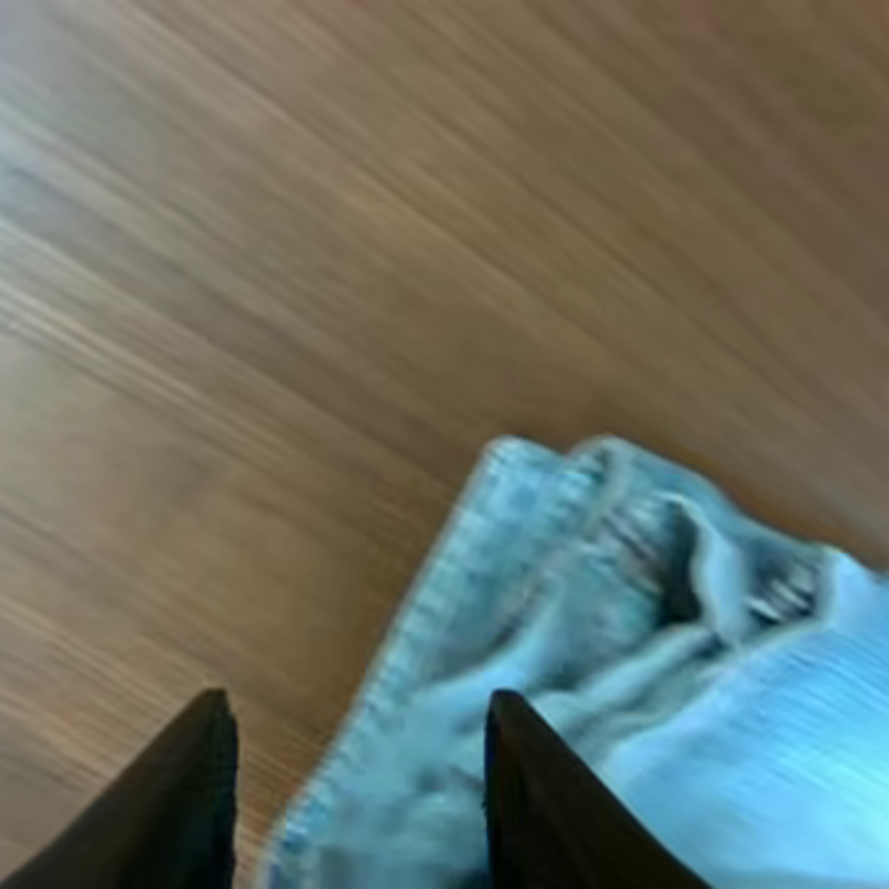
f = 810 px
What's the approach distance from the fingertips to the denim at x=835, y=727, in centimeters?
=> 14.1 centimeters.
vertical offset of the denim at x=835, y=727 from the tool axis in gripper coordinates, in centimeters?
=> Down: 14.3 centimeters.
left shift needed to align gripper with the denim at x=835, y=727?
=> Nope.
